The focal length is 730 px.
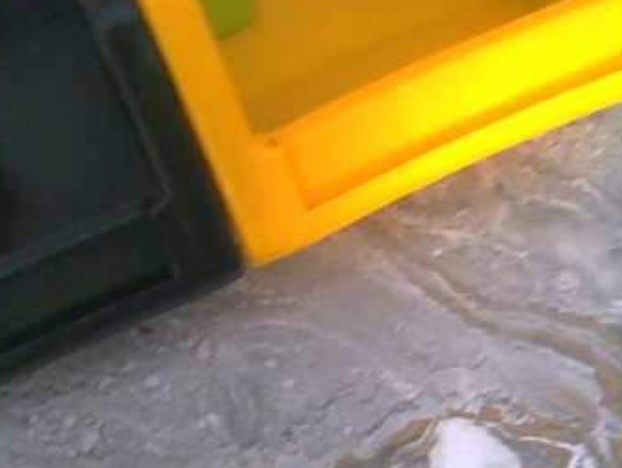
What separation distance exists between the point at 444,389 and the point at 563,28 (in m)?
0.090

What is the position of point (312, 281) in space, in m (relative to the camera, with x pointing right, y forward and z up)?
(0.000, 0.200, -0.013)

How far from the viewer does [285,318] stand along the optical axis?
19.6 cm

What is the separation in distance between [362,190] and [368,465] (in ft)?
0.227

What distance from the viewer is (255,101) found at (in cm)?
21.3

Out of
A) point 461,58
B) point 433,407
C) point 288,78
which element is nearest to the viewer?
point 461,58

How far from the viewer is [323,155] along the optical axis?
0.539 ft

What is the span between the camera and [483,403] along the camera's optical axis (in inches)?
7.44

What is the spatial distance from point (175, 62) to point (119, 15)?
0.045 ft

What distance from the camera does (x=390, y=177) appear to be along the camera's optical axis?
0.173 meters

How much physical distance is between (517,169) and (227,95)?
0.322 ft

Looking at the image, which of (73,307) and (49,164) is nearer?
(73,307)

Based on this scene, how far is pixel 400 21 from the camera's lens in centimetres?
22.4

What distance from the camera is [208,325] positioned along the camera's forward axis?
0.195 m

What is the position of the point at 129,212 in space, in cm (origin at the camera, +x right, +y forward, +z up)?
(-4.0, 15.6, 0.5)

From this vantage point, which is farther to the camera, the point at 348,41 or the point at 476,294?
the point at 348,41

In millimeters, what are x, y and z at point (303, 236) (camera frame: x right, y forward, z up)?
(-2, 170, -1)

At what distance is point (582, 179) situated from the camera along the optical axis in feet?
0.693

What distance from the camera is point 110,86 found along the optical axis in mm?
216

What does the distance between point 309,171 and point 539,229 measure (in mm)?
76

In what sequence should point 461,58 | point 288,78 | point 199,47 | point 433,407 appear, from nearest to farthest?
point 199,47, point 461,58, point 433,407, point 288,78

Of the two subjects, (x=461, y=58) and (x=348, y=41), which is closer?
(x=461, y=58)

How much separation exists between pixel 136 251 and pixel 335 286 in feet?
0.200
